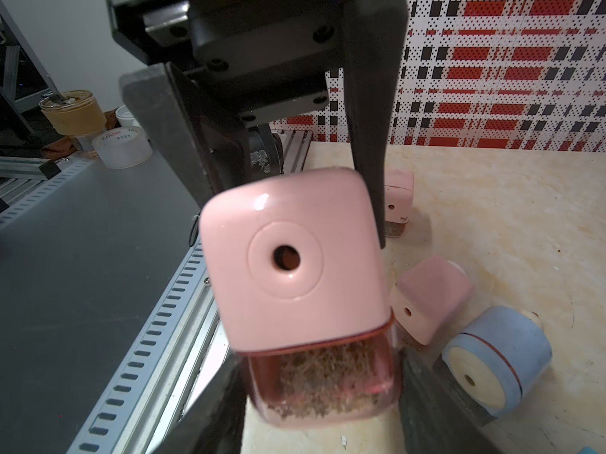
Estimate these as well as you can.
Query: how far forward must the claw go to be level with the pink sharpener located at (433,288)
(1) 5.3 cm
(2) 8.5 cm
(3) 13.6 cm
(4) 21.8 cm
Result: 3
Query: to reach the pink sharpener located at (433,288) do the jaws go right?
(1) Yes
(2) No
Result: 1
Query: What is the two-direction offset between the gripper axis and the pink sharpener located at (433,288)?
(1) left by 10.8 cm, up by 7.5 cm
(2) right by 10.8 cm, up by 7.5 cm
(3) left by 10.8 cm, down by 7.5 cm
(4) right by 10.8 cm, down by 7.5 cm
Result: 4
